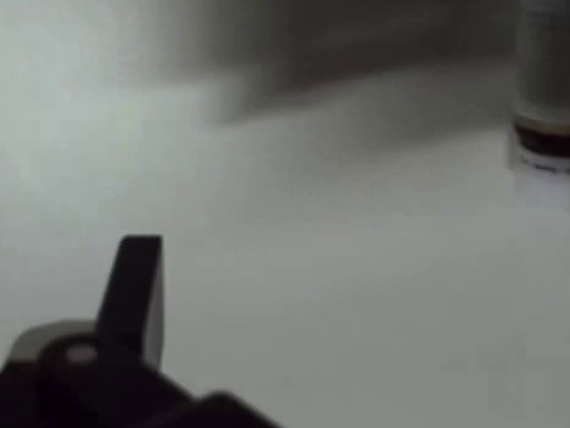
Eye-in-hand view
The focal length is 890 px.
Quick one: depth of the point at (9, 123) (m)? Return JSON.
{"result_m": 0.222}
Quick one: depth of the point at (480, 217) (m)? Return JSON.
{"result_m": 0.227}
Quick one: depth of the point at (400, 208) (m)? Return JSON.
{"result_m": 0.227}
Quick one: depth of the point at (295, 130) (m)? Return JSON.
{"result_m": 0.219}
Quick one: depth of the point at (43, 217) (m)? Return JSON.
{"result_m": 0.233}
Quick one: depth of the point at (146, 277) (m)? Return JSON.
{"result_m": 0.139}
